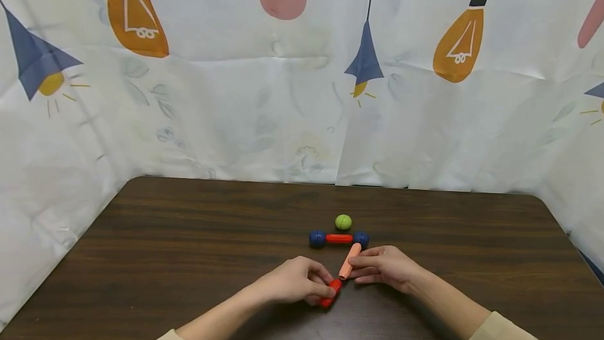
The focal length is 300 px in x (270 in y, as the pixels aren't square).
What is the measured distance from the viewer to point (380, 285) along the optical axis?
1.693ft

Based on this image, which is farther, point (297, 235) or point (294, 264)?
point (297, 235)

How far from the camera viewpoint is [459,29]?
0.45m

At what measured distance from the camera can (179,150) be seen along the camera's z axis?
2.347 feet

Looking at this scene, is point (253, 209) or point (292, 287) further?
point (253, 209)

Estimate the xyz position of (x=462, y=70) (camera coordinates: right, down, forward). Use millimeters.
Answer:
(277, -191, 500)

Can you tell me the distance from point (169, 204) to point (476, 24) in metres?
0.69

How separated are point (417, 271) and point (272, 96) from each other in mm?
444

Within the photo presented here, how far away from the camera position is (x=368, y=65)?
1.691 feet

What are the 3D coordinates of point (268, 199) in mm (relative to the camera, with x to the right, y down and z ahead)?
(-77, 78, 711)

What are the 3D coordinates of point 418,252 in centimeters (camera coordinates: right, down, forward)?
(23.5, 18.6, 57.1)

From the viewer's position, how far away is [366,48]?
49.3 centimetres

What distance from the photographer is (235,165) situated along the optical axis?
28.69 inches

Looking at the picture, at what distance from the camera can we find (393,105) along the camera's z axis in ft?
1.95

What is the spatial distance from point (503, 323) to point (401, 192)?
414 millimetres

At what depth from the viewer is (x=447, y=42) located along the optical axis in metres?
0.47

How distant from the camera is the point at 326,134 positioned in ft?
2.21

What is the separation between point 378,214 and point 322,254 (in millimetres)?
173

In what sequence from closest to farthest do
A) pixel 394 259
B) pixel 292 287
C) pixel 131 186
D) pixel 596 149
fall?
pixel 292 287, pixel 394 259, pixel 596 149, pixel 131 186

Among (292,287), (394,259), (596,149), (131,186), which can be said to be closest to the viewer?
(292,287)

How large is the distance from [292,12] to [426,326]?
2.008 ft

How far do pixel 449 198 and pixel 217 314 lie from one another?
58.5 centimetres
